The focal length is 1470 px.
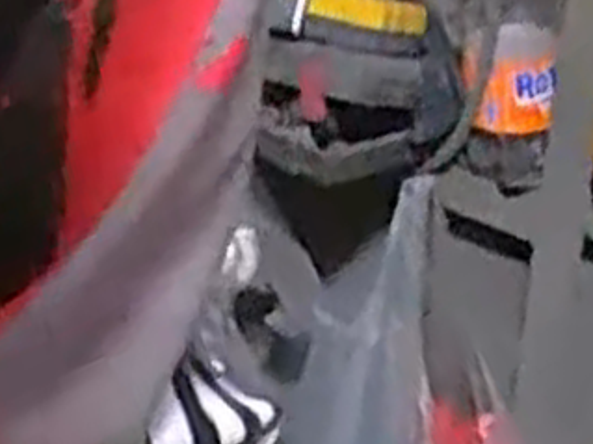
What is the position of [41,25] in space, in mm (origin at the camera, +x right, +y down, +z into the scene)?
(-42, -33, 245)

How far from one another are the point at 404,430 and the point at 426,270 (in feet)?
0.494

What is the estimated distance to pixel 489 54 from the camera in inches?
49.88

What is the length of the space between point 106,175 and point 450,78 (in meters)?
1.075

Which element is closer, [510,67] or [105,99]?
[105,99]

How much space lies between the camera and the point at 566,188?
1291 millimetres

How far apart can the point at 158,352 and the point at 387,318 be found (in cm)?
110.0

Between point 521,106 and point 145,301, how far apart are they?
100.6cm

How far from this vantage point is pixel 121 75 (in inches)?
9.86

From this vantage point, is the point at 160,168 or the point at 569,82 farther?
the point at 569,82

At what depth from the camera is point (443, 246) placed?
137.0cm

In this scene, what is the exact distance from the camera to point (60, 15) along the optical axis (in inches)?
9.55

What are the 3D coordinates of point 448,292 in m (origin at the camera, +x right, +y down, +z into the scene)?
(0.143, 0.066, 1.371)

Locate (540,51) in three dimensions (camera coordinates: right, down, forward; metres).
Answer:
(0.206, -0.145, 1.228)

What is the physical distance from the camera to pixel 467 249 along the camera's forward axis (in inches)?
53.56

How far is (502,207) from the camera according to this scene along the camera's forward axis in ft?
4.362

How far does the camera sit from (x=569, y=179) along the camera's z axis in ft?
4.225

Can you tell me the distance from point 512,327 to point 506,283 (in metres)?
0.041

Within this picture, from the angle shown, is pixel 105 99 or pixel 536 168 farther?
pixel 536 168

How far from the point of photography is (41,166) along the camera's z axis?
0.862 feet
